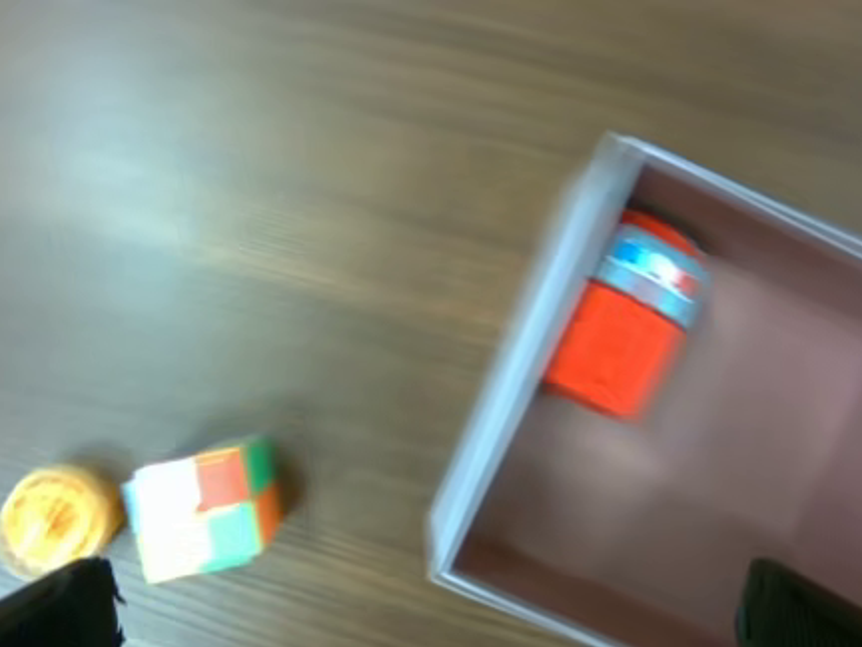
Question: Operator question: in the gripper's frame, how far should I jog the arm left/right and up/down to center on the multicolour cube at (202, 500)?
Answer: To center the multicolour cube at (202, 500) on the tool axis, the gripper moves 10.5 centimeters to the left and 11.5 centimeters down.

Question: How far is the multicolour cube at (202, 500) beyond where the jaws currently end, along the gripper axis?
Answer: The remaining forward travel before the fingers are even with the multicolour cube at (202, 500) is 16.7 centimeters.

